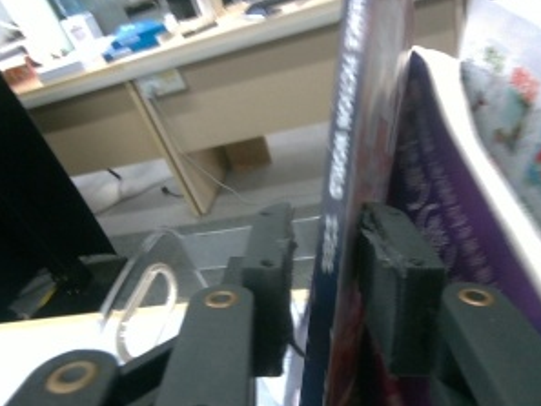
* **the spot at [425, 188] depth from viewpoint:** 145 millimetres.
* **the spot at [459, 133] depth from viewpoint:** 137 millimetres.
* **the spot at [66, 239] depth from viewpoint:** 1560 millimetres.
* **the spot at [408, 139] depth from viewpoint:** 168 millimetres.
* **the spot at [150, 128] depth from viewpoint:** 1612 millimetres.
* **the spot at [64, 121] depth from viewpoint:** 1667 millimetres.
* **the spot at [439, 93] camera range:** 157 millimetres.
